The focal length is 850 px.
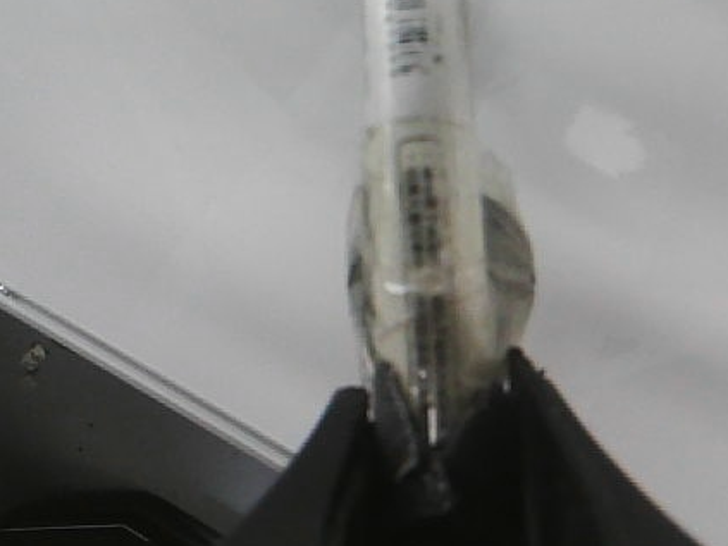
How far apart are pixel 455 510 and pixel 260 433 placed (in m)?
0.27

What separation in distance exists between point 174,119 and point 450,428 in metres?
0.17

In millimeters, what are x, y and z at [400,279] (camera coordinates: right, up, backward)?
(5, -1, -109)

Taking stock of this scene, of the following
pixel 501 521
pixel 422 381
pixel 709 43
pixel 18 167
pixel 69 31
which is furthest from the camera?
pixel 18 167

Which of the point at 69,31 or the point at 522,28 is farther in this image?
the point at 69,31

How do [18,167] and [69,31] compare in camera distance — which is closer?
[69,31]

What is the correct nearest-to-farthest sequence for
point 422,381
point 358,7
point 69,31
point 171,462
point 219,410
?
1. point 422,381
2. point 358,7
3. point 69,31
4. point 219,410
5. point 171,462

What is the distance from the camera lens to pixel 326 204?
0.758 feet

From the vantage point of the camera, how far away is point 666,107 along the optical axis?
159 mm

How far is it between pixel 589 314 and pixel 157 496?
928 mm

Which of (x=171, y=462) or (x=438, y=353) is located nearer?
(x=438, y=353)

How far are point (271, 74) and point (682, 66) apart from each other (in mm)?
100

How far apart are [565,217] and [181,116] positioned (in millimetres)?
111

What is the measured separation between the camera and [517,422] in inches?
3.91

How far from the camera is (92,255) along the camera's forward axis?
12.43 inches

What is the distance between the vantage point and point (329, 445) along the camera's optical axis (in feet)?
0.32

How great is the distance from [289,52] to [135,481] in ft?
3.09

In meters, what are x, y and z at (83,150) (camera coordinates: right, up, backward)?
(-0.087, 0.039, -0.272)

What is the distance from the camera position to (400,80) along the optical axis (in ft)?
0.37

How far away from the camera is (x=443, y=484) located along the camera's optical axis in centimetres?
9.1

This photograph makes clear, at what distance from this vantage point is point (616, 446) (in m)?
0.24

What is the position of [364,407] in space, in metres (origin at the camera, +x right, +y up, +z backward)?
(0.000, -0.017, -0.108)

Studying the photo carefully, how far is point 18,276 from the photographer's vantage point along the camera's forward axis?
35.7 centimetres
